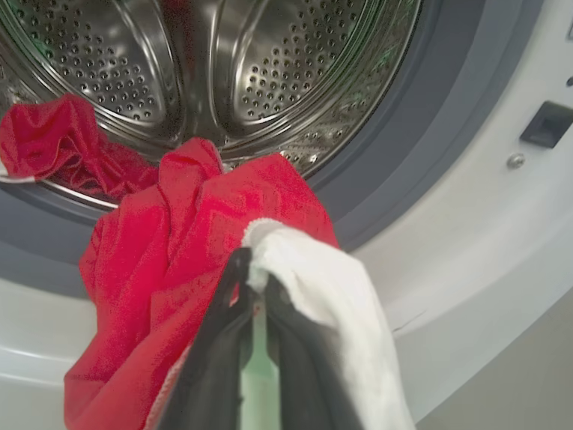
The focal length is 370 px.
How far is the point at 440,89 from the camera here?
0.514 ft

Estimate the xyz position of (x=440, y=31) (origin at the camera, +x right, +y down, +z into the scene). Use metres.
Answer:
(0.064, -0.076, 0.150)

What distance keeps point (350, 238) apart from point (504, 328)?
0.469ft

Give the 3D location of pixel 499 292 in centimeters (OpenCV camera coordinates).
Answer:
(13.0, 4.8, 23.3)

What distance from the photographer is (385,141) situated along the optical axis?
189 millimetres

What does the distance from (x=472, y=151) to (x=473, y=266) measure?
0.08 m

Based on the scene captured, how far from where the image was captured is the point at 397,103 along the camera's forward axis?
0.18 metres

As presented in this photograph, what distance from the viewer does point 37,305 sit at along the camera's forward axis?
0.21 metres

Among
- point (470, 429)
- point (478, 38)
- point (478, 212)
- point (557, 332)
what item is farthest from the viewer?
point (557, 332)

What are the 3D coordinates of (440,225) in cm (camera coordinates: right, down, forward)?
(8.5, 0.6, 20.9)

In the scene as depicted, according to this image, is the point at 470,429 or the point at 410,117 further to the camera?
the point at 470,429

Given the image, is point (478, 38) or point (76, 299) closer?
point (478, 38)

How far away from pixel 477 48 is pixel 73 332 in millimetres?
268

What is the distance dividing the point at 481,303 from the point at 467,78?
150 millimetres

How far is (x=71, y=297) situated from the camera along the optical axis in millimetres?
211

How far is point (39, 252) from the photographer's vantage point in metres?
0.21

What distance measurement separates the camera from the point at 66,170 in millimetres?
249

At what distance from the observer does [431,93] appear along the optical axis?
0.16 meters

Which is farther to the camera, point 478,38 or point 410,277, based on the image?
point 410,277

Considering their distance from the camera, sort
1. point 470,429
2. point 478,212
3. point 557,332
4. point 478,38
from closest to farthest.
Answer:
point 478,38 < point 478,212 < point 470,429 < point 557,332

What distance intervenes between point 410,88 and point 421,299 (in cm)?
13.7

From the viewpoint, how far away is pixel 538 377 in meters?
0.71

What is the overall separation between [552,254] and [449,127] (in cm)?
11.0
